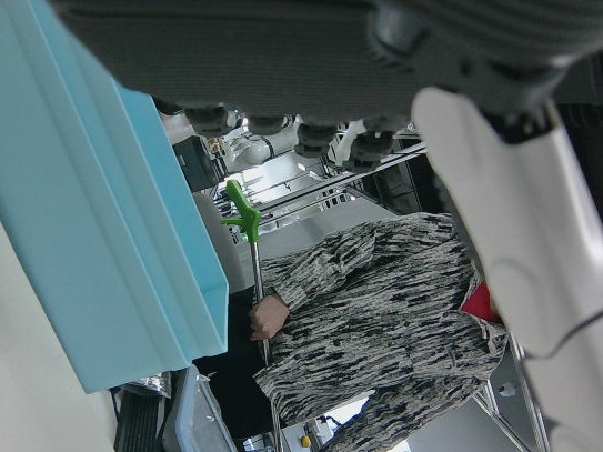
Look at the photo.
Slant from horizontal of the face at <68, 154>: 86 deg
